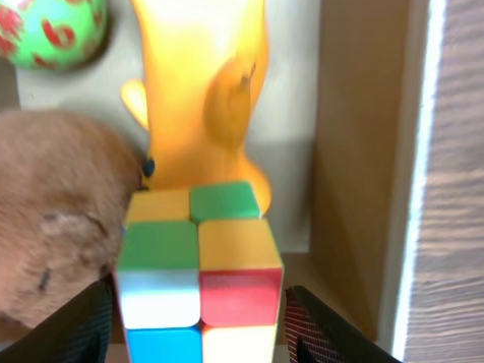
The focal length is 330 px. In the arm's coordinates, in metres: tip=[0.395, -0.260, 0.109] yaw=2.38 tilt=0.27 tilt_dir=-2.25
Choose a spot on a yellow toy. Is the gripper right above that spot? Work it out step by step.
Yellow toy: pixel (191, 104)
Going straight down, the gripper lands at: (197, 297)
Error right in the picture ~ -0.004 m
Error up in the picture ~ 0.057 m
Picture right, in the arm's axes = (cos(yaw), sin(yaw)) = (cos(2.38), sin(2.38)) = (-0.724, 0.690)
Picture up, in the arm's axes = (-sin(yaw), cos(yaw)) = (-0.690, -0.724)
Move = error right * picture right + error up * picture up = -0.004 * (-0.724, 0.690) + 0.057 * (-0.690, -0.724) = (-0.036, -0.044) m
Target = tip + move = (0.395, -0.260) + (-0.036, -0.044) = (0.359, -0.304) m
Distance to move = sqrt((-0.036)**2 + (-0.044)**2) = 0.057 m
Lined up (within 0.02 m)? 0.057 >= 0.02, so no
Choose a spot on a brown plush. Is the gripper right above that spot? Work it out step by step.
Brown plush: pixel (17, 236)
Going straight down, the gripper lands at: (197, 297)
Error right in the picture ~ -0.061 m
Error up in the picture ~ 0.011 m
Picture right, in the arm's axes = (cos(yaw), sin(yaw)) = (cos(2.38), sin(2.38)) = (-0.724, 0.690)
Picture up, in the arm's axes = (-sin(yaw), cos(yaw)) = (-0.690, -0.724)
Move = error right * picture right + error up * picture up = -0.061 * (-0.724, 0.690) + 0.011 * (-0.690, -0.724) = (0.037, -0.050) m
Target = tip + move = (0.395, -0.260) + (0.037, -0.050) = (0.432, -0.310) m
Distance to move = sqrt(0.037**2 + (-0.050)**2) = 0.062 m
Lined up (within 0.02 m)? 0.062 >= 0.02, so no
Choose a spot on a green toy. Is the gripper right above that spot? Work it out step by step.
Green toy: pixel (42, 32)
Going straight down, the gripper lands at: (197, 297)
Error right in the picture ~ -0.069 m
Error up in the picture ~ 0.087 m
Picture right, in the arm's axes = (cos(yaw), sin(yaw)) = (cos(2.38), sin(2.38)) = (-0.724, 0.690)
Picture up, in the arm's axes = (-sin(yaw), cos(yaw)) = (-0.690, -0.724)
Move = error right * picture right + error up * picture up = -0.069 * (-0.724, 0.690) + 0.087 * (-0.690, -0.724) = (-0.010, -0.111) m
Target = tip + move = (0.395, -0.260) + (-0.010, -0.111) = (0.385, -0.371) m
Distance to move = sqrt((-0.010)**2 + (-0.111)**2) = 0.111 m
Lined up (within 0.02 m)? 0.111 >= 0.02, so no
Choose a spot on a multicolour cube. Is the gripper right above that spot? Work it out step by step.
Multicolour cube: pixel (200, 267)
Going straight down, the gripper lands at: (197, 297)
Error right in the picture ~ 0.002 m
Error up in the picture ~ 0.010 m
Picture right, in the arm's axes = (cos(yaw), sin(yaw)) = (cos(2.38), sin(2.38)) = (-0.724, 0.690)
Picture up, in the arm's axes = (-sin(yaw), cos(yaw)) = (-0.690, -0.724)
Move = error right * picture right + error up * picture up = 0.002 * (-0.724, 0.690) + 0.010 * (-0.690, -0.724) = (-0.008, -0.006) m
Target = tip + move = (0.395, -0.260) + (-0.008, -0.006) = (0.387, -0.266) m
Distance to move = sqrt((-0.008)**2 + (-0.006)**2) = 0.010 m
Lined up (within 0.02 m)? 0.010 < 0.02, so yes
